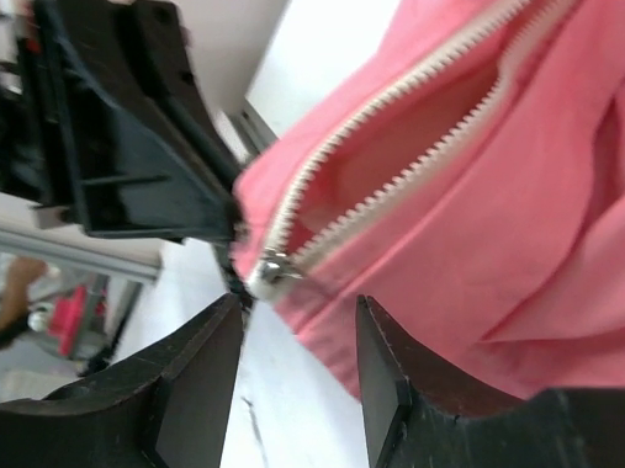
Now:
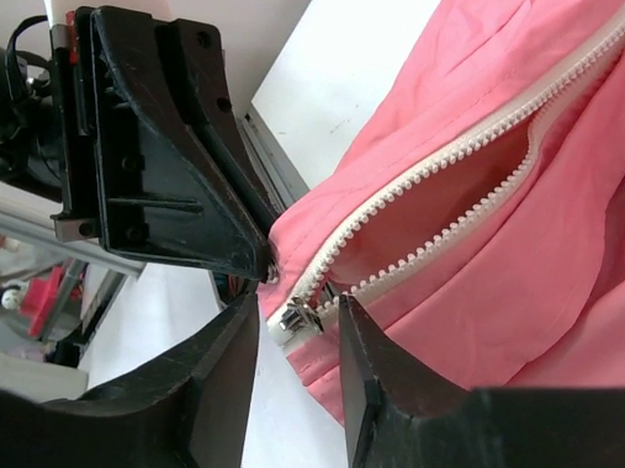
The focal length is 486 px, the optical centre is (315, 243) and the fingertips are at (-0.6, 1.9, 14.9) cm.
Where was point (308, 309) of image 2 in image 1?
[283, 257]
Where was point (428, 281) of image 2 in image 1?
[401, 220]
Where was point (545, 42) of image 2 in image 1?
out of view
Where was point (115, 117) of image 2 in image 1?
[82, 103]
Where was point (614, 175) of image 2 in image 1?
[597, 104]
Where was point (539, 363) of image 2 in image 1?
[538, 301]
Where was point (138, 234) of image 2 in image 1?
[115, 215]
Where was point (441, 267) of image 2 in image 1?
[414, 204]
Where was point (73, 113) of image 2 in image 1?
[40, 102]
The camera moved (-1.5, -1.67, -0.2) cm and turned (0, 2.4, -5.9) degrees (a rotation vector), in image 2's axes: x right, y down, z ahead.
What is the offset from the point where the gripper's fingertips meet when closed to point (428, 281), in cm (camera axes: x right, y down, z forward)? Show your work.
Match in image 1: (401, 220)
Lens distortion: small
Corrected for the turn = (401, 220) rotated by (0, -2.4, 5.9) degrees = (382, 228)
Disparity in y = 228 - 281 = -53 px
Pixels from centre = 228 - 243 = -15 px
Depth = (focal length * move down - pixels from centre * move ahead) / disparity = (486 * (-1.67) - (-15) * (-0.2)) / (-53) = (-811.62 - 3) / (-53) = -814.62 / (-53) = 15.4 cm
Right of the camera = (x - centre x) * depth / focal length = (428 - 315) * 15.4 / 486 = 3.6 cm
Down from the camera = (y - centre y) * depth / focal length = (281 - 243) * 15.4 / 486 = 1.2 cm
Offset = (right, down, depth) - fingertips = (3.6, 1.2, 15.4) - (-0.6, 1.9, 14.9) = (4.2, -0.7, 0.5) cm
Is that point where the fingertips would close? maybe
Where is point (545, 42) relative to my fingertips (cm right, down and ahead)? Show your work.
Match in image 1: out of view, so can't triangulate
Depth by eye ≈ 17.0 cm
Right of the camera ≈ 8.2 cm
Down from the camera ≈ -7.2 cm
Offset = (right, down, depth) - fingertips = (8.2, -7.2, 17.0) - (-0.6, 1.9, 14.9) = (8.8, -9.1, 2.1) cm
Is that point where the fingertips would close? no
